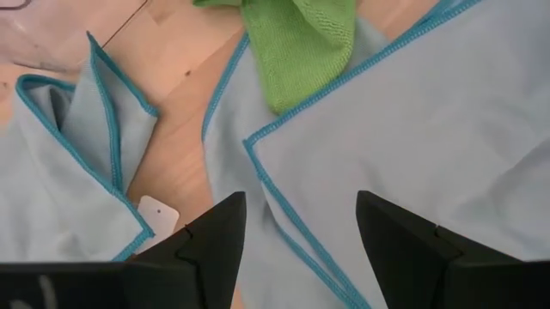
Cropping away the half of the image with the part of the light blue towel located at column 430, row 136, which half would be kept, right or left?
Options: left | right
left
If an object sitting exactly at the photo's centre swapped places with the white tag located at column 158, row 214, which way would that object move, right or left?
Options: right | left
left
